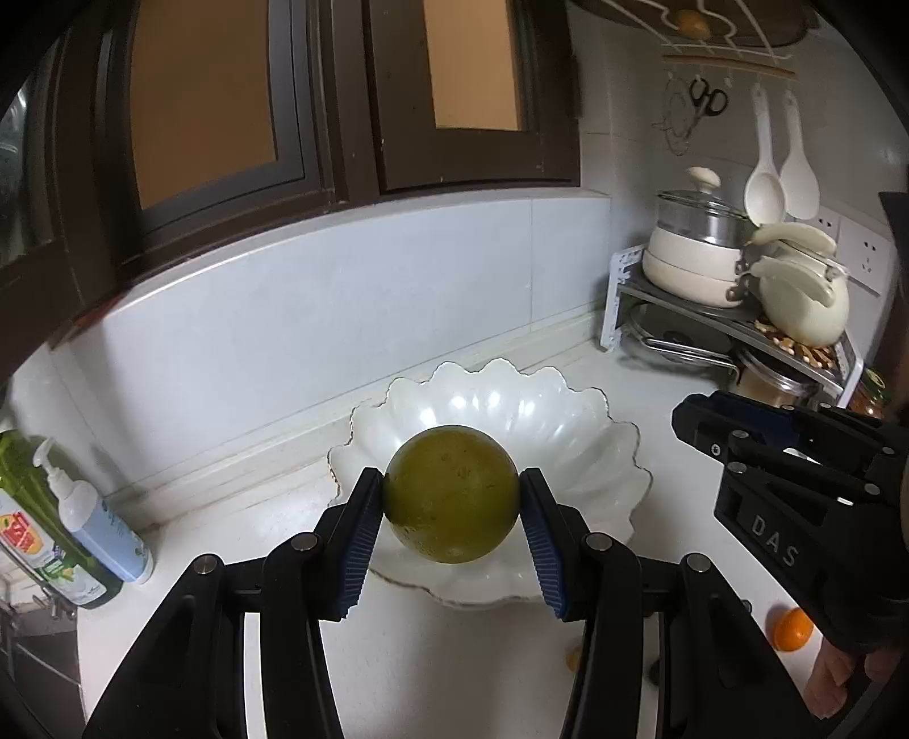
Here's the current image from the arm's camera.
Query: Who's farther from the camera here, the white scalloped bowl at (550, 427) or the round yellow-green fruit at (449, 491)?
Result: white scalloped bowl
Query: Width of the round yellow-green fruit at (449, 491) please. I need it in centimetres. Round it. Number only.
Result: 4
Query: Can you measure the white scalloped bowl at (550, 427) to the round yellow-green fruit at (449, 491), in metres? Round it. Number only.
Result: 0.30
